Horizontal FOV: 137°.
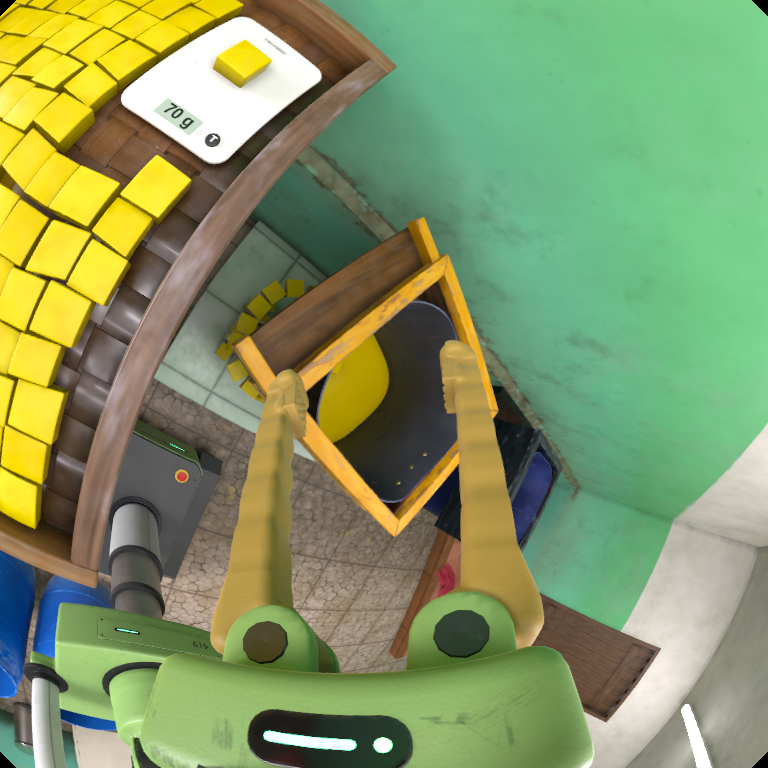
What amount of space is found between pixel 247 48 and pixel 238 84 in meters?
0.053

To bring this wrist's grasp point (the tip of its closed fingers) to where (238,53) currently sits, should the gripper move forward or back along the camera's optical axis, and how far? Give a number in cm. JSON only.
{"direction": "forward", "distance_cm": 2.2}

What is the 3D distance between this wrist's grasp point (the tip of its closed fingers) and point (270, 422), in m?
0.065

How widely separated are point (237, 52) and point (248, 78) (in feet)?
0.136

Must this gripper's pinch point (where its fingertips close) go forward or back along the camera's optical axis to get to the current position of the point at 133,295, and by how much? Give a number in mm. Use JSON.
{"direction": "forward", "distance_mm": 75}

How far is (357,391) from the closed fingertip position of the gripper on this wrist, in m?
0.828

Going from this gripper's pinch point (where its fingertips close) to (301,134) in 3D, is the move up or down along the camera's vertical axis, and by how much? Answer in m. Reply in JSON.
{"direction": "up", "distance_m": 0.271}

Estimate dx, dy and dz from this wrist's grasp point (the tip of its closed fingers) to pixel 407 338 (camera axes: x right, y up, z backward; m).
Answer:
(0.071, 0.122, -0.706)

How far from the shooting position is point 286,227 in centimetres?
101.9

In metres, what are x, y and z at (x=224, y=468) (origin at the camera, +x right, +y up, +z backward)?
(-0.664, -0.352, -1.191)

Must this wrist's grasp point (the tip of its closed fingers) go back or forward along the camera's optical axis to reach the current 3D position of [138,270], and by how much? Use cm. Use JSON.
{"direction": "forward", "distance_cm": 7.2}

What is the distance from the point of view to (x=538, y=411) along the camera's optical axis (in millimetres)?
1515

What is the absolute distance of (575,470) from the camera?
219.1 cm

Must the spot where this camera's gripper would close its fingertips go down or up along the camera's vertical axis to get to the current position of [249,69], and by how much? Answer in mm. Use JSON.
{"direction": "up", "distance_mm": 352}

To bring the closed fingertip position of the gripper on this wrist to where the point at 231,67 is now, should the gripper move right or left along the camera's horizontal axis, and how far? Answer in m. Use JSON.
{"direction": "left", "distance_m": 0.163}

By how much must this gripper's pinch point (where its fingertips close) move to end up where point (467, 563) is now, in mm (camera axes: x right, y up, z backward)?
(23, -40, 117)

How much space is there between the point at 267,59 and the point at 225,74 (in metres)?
0.053

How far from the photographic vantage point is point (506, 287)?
0.804m

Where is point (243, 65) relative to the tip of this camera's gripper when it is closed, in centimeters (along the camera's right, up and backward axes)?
(-15.2, 35.6, -3.3)

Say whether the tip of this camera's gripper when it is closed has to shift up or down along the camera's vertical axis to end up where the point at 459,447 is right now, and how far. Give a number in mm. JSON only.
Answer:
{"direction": "down", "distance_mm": 25}
